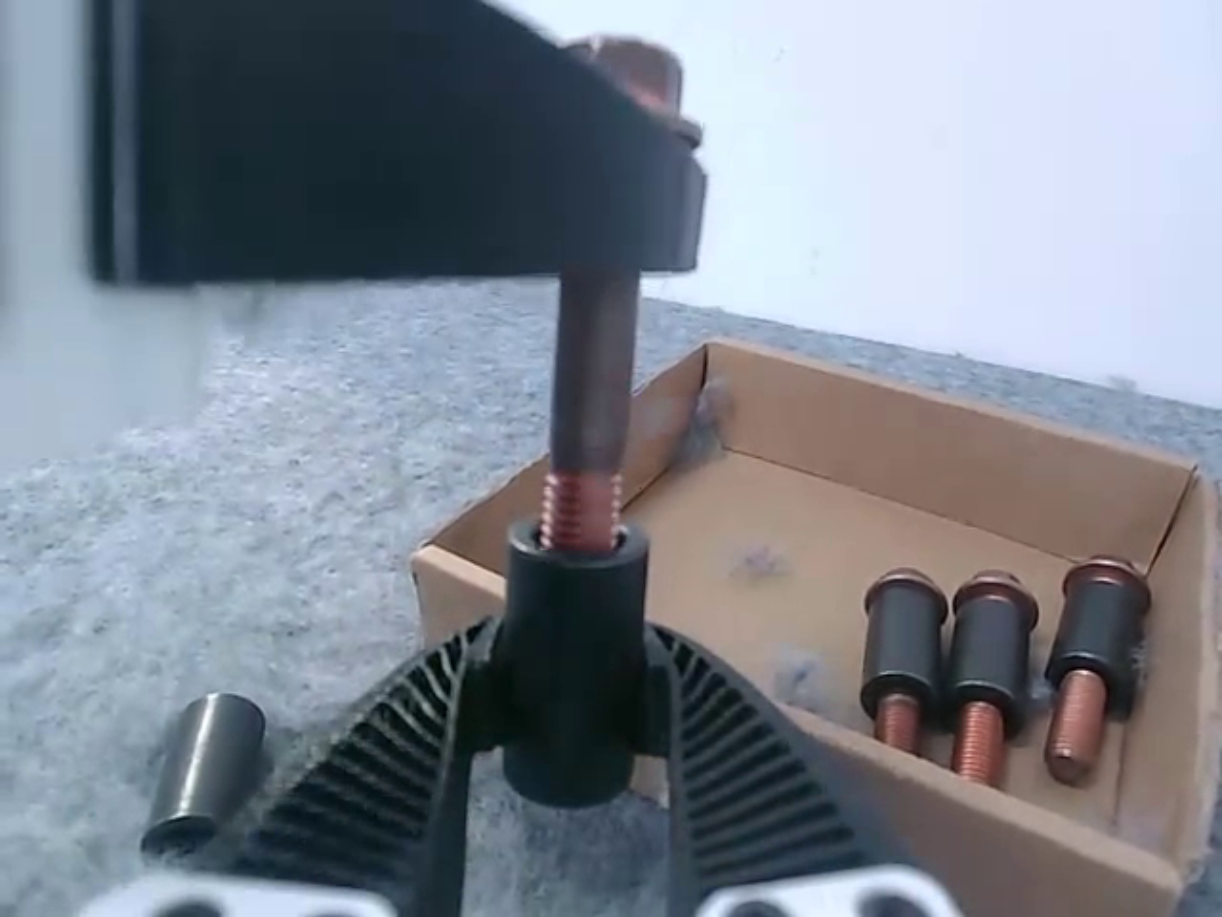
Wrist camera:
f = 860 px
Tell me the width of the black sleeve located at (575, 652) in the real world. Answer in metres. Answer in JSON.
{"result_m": 0.021}
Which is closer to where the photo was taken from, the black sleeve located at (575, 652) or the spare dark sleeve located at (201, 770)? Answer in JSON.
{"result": "black sleeve"}
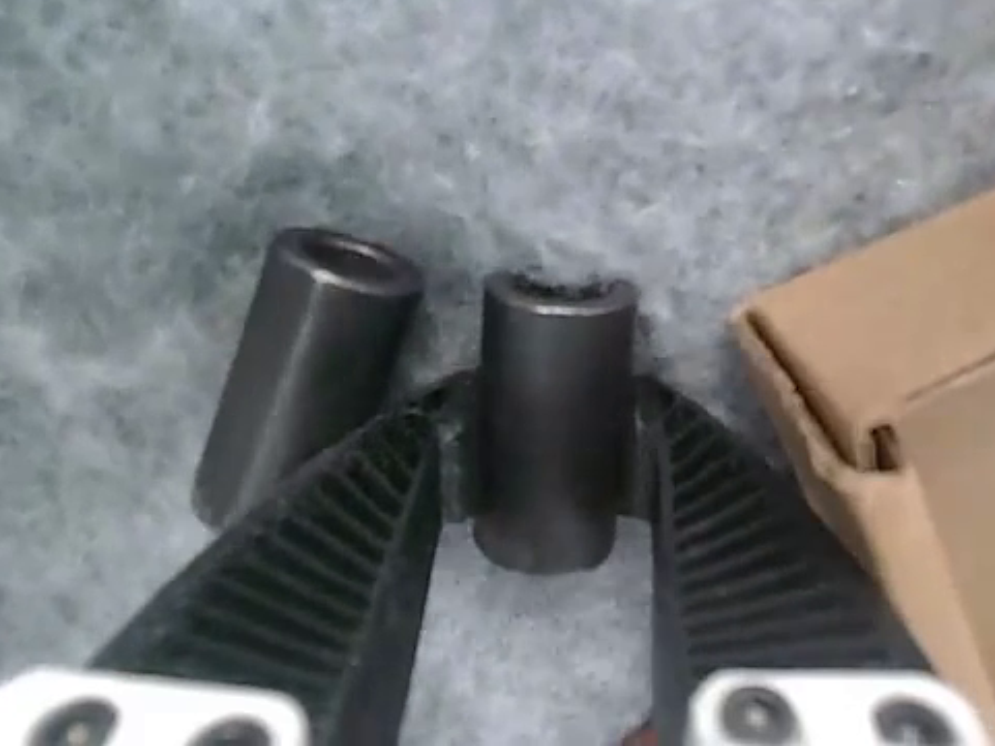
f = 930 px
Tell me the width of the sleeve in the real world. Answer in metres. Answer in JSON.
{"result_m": 0.021}
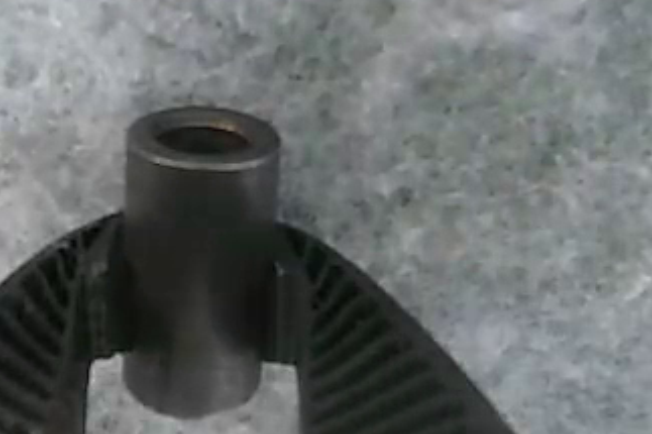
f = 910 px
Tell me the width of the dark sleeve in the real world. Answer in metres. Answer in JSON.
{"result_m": 0.018}
